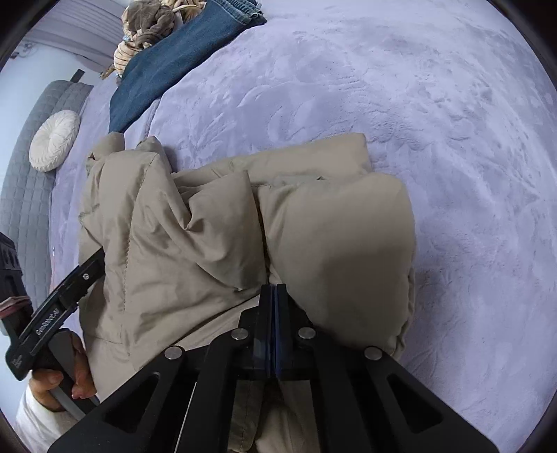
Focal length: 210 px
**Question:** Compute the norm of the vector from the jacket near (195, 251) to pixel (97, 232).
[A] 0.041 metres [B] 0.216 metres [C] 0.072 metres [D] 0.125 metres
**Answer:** [D] 0.125 metres

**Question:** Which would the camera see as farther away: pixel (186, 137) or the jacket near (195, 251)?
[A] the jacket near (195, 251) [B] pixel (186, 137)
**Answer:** [B] pixel (186, 137)

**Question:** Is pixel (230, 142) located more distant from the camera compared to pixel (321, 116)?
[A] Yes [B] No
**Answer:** [A] Yes

